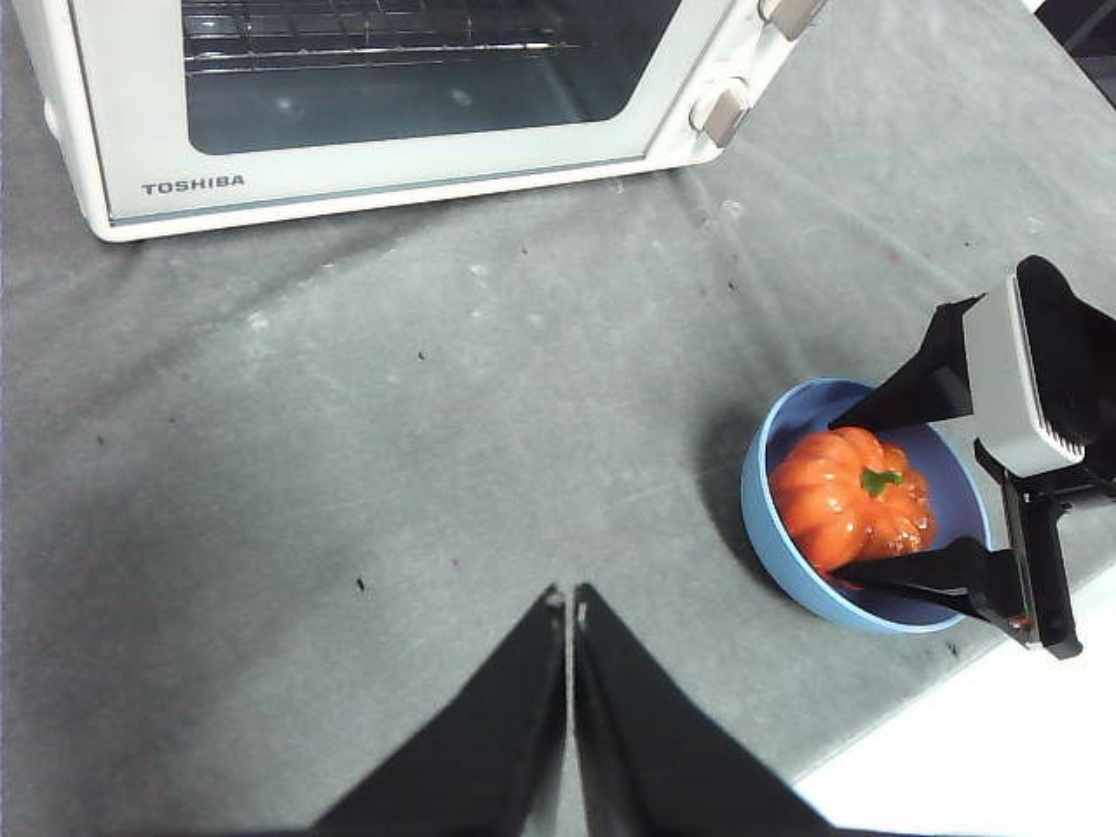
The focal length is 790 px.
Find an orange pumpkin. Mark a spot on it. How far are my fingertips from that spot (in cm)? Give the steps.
Where the fingertips would meet: pixel (577, 609), depth ≈ 12.3 cm
Orange pumpkin: pixel (850, 496), depth ≈ 38.6 cm
Ahead = object depth - fingertip depth = 38.6 - 12.3 = 26.3 cm
Right of the fingertips ≈ 13.5 cm
Down from the fingertips ≈ 0.8 cm
Total distance = sqrt(ahead^2 + right^2 + down^2) = sqrt(26.3^2 + 13.5^2 + 0.8^2) = 29.6 cm
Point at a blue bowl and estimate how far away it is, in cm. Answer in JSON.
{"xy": [811, 405], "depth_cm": 43.3}
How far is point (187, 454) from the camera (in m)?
0.342
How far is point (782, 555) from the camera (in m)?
0.377
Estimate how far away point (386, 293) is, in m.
0.417
